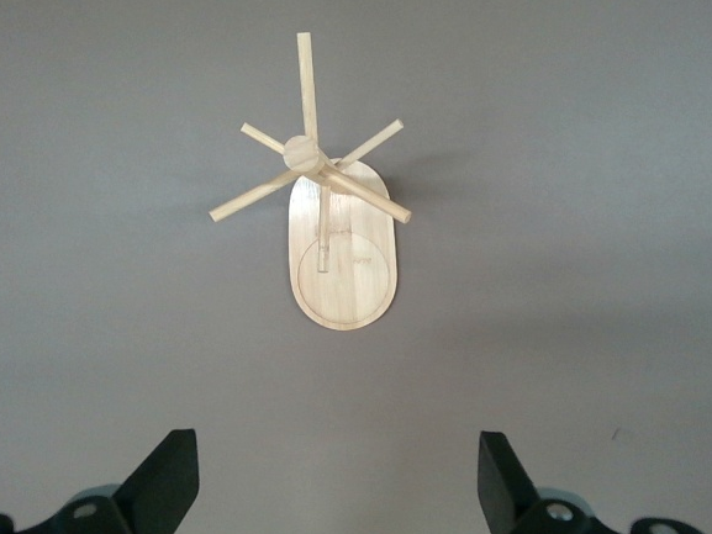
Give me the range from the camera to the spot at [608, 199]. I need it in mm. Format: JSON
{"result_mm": 598}
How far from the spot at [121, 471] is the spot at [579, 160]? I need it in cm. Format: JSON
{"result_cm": 75.0}
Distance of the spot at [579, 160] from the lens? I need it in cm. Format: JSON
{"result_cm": 59.6}
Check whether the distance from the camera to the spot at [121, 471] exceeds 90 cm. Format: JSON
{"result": false}
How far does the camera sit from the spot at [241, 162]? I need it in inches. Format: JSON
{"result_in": 24.3}
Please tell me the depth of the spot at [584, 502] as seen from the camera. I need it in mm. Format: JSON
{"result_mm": 639}
